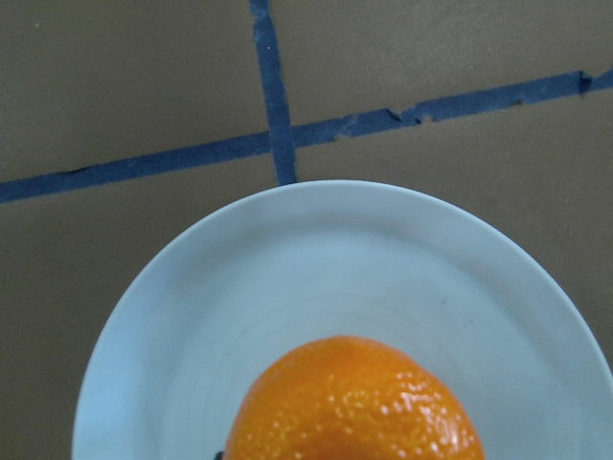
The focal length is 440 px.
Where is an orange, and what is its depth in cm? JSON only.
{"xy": [346, 397], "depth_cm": 11.8}
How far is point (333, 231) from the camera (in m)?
0.175
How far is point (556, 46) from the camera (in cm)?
18.4
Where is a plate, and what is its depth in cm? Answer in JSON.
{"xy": [297, 264], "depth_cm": 17.7}
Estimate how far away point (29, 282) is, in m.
0.195
